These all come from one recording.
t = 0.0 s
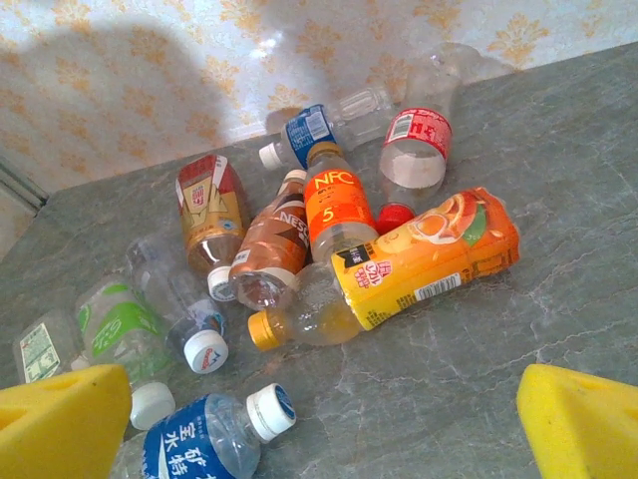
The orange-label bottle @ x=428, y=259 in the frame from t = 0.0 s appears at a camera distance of 26.5 centimeters.
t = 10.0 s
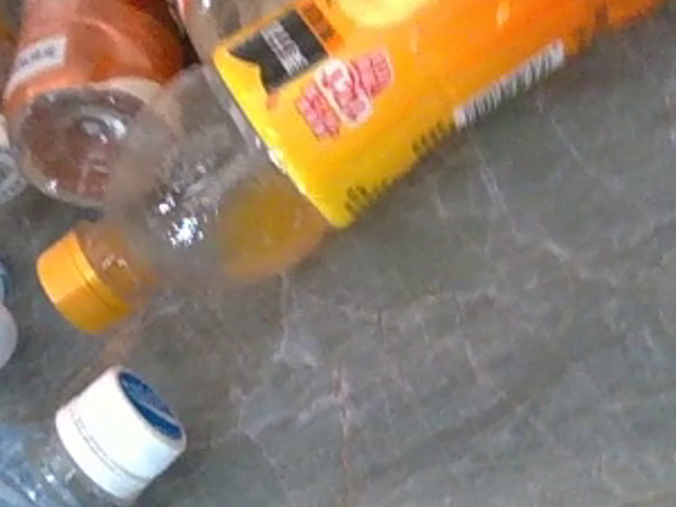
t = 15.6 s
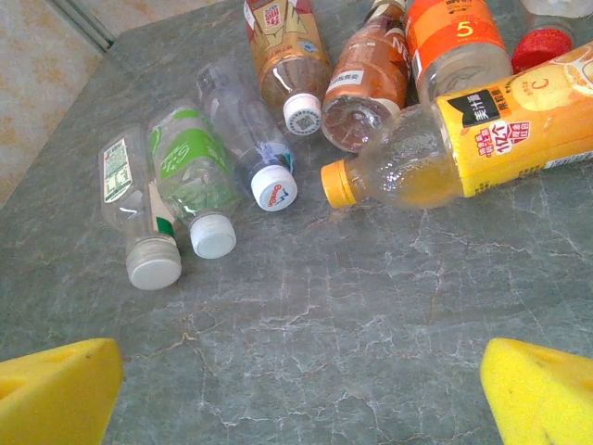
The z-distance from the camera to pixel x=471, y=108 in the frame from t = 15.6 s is 19.2 centimeters.
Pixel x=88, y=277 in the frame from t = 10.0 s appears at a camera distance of 24.8 centimeters.
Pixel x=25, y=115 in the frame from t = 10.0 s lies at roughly 26.6 centimeters from the camera.
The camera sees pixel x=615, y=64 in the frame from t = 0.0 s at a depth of 40.0 centimeters.
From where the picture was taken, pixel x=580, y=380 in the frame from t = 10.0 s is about 22.5 centimeters away.
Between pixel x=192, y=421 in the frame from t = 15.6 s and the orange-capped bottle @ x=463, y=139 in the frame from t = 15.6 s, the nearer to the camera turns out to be the orange-capped bottle @ x=463, y=139 in the frame from t = 15.6 s.
